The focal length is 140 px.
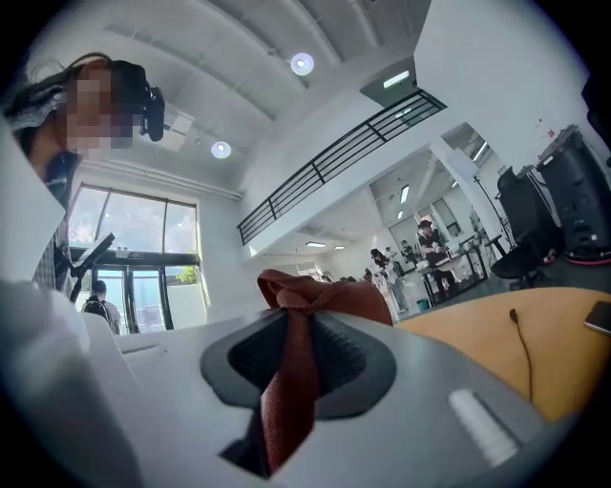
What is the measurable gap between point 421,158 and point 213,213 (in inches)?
223.15

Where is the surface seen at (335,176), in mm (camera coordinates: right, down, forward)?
(618, -1205, 2582)

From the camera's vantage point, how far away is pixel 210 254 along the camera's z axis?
3378 millimetres

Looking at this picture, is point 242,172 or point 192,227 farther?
point 242,172

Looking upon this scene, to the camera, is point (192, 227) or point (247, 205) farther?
point (247, 205)

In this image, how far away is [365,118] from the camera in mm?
2401

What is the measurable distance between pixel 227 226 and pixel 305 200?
2758mm

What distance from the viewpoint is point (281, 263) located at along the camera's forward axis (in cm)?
529.6

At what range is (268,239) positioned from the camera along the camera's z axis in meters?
3.442

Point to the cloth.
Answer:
(284, 404)

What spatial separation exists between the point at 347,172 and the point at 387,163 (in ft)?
2.332

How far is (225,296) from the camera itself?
3160mm

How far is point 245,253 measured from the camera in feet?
12.946

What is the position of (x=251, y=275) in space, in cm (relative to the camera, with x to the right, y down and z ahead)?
(-153.7, 108.5, 405.3)

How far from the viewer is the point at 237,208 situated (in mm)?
4812

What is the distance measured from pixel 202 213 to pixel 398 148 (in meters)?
4.955

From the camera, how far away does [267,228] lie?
11.475 feet

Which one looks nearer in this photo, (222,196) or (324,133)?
(324,133)
